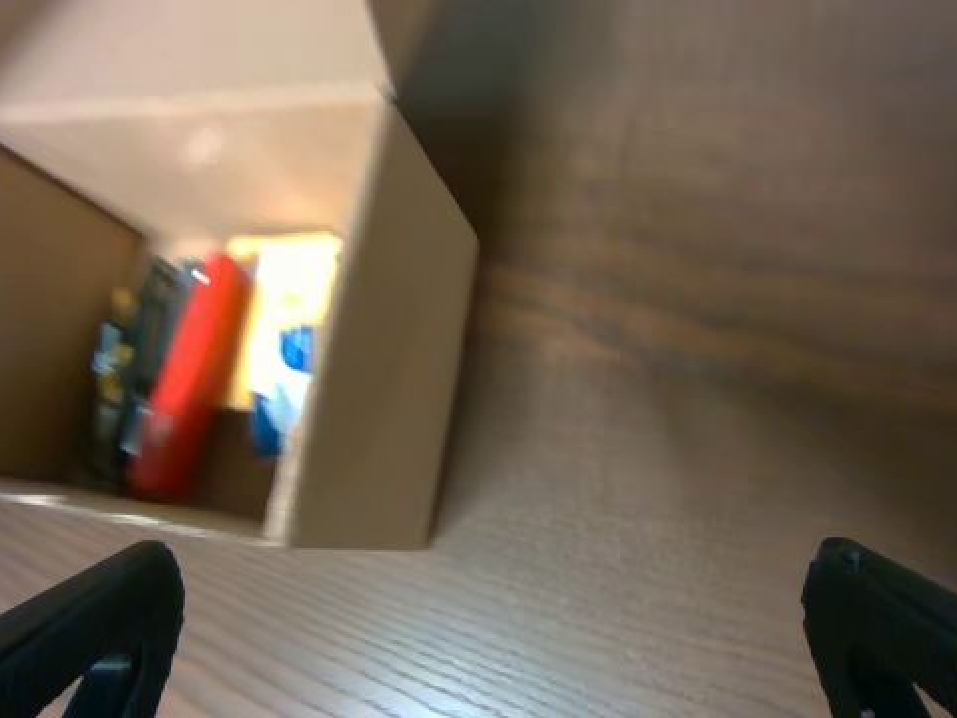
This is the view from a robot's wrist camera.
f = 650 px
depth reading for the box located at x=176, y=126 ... 22.7 cm
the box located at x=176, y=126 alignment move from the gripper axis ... 11.0 cm left, then 5.1 cm up
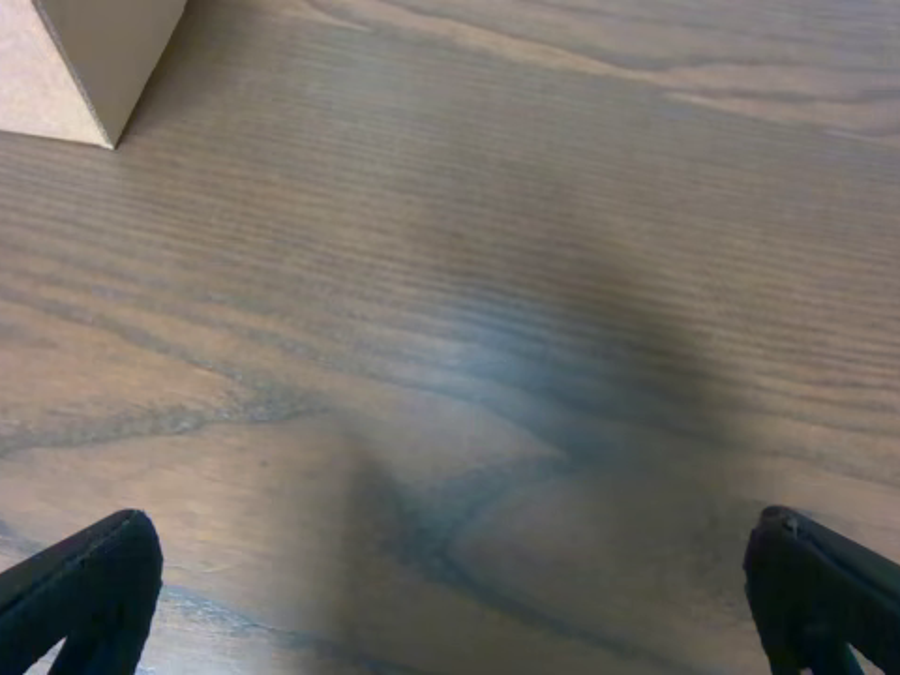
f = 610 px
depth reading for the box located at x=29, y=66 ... 20.4 cm
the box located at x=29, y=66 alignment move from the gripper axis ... 14.2 cm left, then 6.9 cm up
